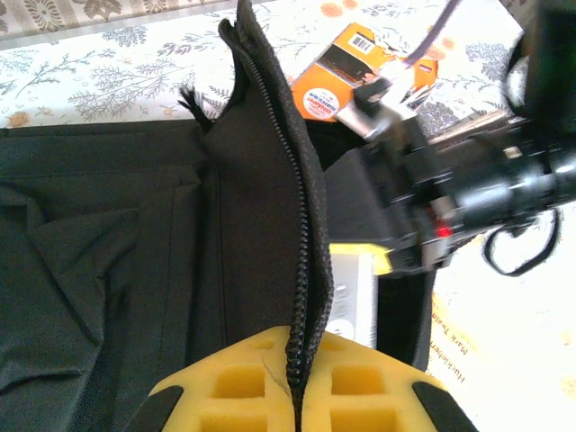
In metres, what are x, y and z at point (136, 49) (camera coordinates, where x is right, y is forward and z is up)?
(-0.208, 0.466, 0.225)

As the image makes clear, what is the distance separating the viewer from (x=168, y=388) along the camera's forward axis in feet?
0.209

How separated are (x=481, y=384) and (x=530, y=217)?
0.893 ft

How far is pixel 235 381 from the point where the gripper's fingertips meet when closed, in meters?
0.025

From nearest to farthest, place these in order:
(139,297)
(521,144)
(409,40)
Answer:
(521,144) → (139,297) → (409,40)

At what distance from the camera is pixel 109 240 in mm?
340

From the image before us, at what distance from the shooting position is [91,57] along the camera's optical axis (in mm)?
449

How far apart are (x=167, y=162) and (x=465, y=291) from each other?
0.381 meters

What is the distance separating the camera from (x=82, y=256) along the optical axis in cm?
32.9

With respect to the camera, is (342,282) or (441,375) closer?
(342,282)

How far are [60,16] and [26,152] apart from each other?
227mm

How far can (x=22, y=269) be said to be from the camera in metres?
0.315

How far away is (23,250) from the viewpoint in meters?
0.324

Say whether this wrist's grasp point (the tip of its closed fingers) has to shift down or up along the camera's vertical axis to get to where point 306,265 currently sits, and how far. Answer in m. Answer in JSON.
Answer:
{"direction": "up", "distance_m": 0.023}

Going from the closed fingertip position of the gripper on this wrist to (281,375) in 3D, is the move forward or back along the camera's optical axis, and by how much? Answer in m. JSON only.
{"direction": "back", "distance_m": 0.025}

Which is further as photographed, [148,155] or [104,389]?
[148,155]

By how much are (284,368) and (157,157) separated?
14.33 inches

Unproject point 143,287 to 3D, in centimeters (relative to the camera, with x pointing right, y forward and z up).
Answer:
(-13.6, 32.1, -6.5)

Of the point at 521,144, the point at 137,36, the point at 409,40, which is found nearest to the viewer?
the point at 521,144

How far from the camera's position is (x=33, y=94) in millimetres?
416

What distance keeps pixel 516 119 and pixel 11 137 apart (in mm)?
453

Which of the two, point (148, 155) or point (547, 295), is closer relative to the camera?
point (148, 155)

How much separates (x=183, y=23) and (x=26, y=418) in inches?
19.28

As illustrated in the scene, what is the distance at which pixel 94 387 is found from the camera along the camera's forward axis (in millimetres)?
284

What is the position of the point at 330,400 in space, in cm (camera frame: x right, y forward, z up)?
(0.7, 6.1, -3.2)

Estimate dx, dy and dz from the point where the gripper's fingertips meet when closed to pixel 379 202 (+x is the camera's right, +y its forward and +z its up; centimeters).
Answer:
(4.6, 9.6, 4.2)

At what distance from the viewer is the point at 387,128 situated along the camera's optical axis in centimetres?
22.6
